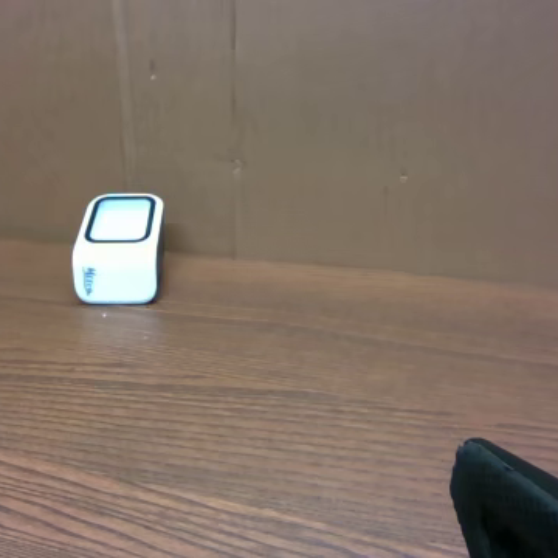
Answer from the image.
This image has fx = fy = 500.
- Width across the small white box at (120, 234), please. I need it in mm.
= 92
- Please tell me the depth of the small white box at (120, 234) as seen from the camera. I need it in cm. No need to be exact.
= 55
